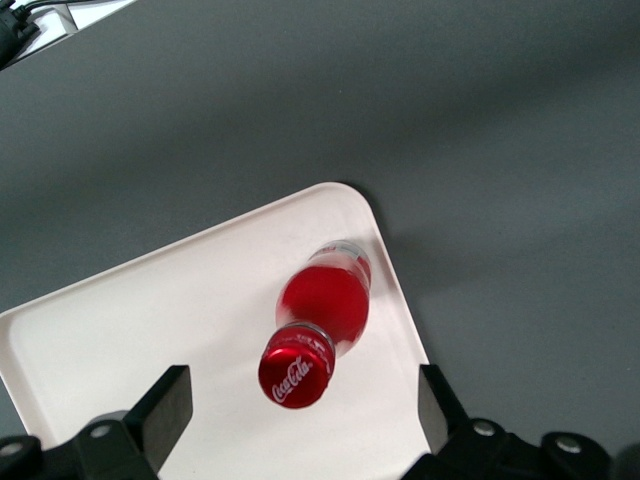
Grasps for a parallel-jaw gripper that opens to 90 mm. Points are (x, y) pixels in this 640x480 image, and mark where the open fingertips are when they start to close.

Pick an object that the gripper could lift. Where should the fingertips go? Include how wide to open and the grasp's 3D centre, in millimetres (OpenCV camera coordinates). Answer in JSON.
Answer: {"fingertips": [[254, 324], [355, 367]], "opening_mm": 52, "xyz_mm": [-9, 50, 184]}

